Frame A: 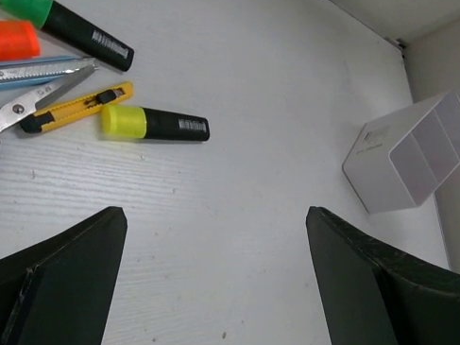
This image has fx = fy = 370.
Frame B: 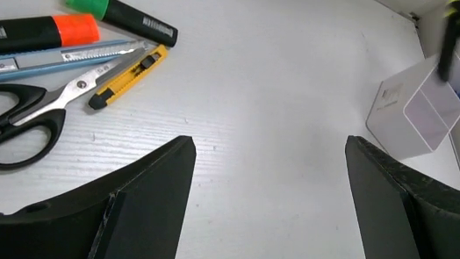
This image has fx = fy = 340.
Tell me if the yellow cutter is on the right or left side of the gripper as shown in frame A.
left
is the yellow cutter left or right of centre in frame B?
left
